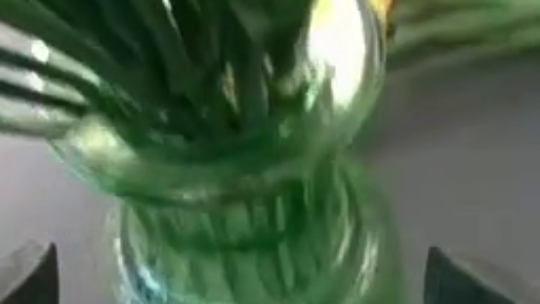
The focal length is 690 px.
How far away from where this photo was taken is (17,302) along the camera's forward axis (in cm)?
8.2

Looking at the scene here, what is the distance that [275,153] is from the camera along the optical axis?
10.4cm

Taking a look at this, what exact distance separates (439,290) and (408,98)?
16.3 centimetres

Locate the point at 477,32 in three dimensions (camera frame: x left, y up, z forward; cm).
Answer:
(-7.6, 4.4, 26.3)

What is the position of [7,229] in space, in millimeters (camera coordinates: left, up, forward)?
(96, -28, 241)

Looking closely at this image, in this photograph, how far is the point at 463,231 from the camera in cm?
23.0

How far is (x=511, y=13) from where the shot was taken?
0.259 meters

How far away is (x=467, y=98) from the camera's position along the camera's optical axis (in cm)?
25.8

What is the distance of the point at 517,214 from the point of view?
0.759 ft

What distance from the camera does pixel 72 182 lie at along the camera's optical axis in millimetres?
250

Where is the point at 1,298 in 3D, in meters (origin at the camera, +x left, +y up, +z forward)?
(0.032, -0.018, 0.078)

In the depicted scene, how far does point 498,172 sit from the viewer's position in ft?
0.789

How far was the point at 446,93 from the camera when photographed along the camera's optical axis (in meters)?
0.260
